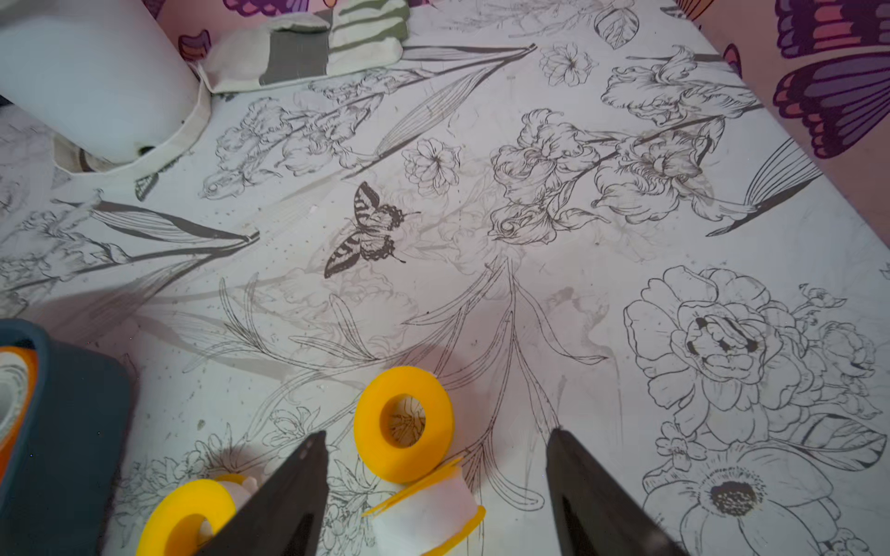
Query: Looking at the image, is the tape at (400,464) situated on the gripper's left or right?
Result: left
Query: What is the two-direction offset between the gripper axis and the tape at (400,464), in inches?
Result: 0.8 in left, 3.1 in down
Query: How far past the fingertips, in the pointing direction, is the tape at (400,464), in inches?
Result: about 1.9 in
